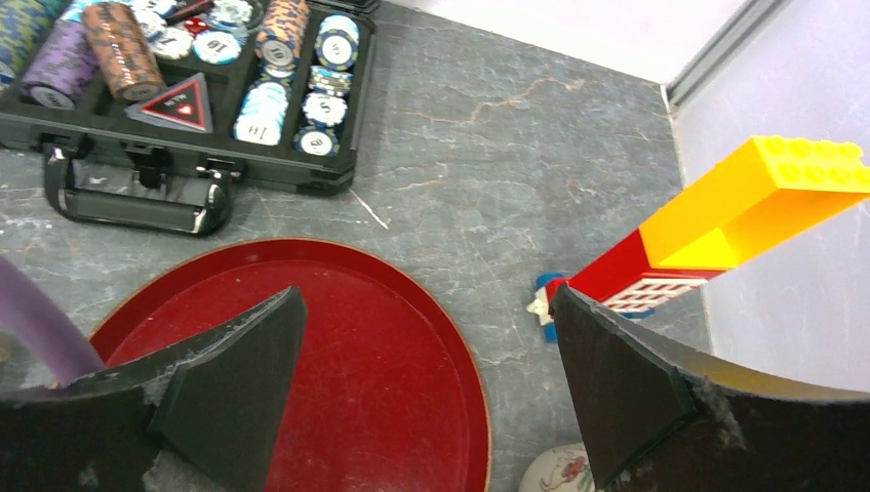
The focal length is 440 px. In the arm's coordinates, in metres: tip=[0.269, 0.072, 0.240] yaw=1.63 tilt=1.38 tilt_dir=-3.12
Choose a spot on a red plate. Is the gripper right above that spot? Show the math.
Red plate: pixel (385, 424)
Going straight down, the gripper lands at: (368, 404)
Gap right in the image ~ 0.015 m
Gap up in the image ~ -0.015 m
Image right, in the arm's axes = (cos(yaw), sin(yaw)) = (cos(1.63), sin(1.63)) = (-0.059, 0.998)
Image up, in the arm's axes = (-sin(yaw), cos(yaw)) = (-0.998, -0.059)
Move = gap right * image right + gap up * image up = 0.015 * (-0.059, 0.998) + (-0.015) * (-0.998, -0.059) = (0.014, 0.016) m
New position = tip + move = (0.269, 0.072) + (0.014, 0.016) = (0.283, 0.088) m
Length of the move = sqrt(0.014**2 + 0.016**2) = 0.021 m
Lined up (within 0.02 m)? 0.021 >= 0.02, so no
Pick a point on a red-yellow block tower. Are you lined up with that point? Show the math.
Red-yellow block tower: pixel (787, 181)
Going straight down, the gripper lands at: (368, 404)
Gap right in the image ~ 0.176 m
Gap up in the image ~ 0.073 m
Image right, in the arm's axes = (cos(yaw), sin(yaw)) = (cos(1.63), sin(1.63)) = (-0.059, 0.998)
Image up, in the arm's axes = (-sin(yaw), cos(yaw)) = (-0.998, -0.059)
Move = gap right * image right + gap up * image up = 0.176 * (-0.059, 0.998) + 0.073 * (-0.998, -0.059) = (-0.083, 0.171) m
New position = tip + move = (0.269, 0.072) + (-0.083, 0.171) = (0.186, 0.243) m
Length of the move = sqrt((-0.083)**2 + 0.171**2) = 0.190 m
Lined up (within 0.02 m)? 0.190 >= 0.02, so no
